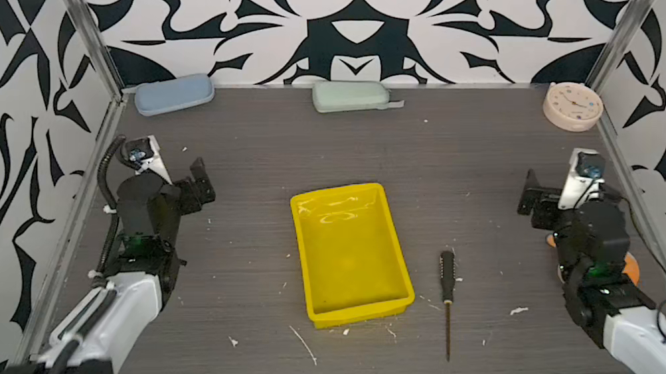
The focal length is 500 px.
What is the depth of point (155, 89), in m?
1.195
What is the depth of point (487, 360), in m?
0.843
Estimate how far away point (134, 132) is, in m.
1.173
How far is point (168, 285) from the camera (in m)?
0.648
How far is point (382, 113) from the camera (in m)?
1.175
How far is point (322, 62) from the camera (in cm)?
122.9
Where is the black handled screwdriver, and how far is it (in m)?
(446, 264), 0.923 m
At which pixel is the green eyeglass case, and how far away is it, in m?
(327, 97), 1.171 m
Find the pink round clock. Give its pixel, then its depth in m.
(572, 106), 1.165 m
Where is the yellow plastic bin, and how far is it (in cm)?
(352, 267), 93.0 cm
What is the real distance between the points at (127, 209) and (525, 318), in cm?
68.1
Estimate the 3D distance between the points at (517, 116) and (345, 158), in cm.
42.4
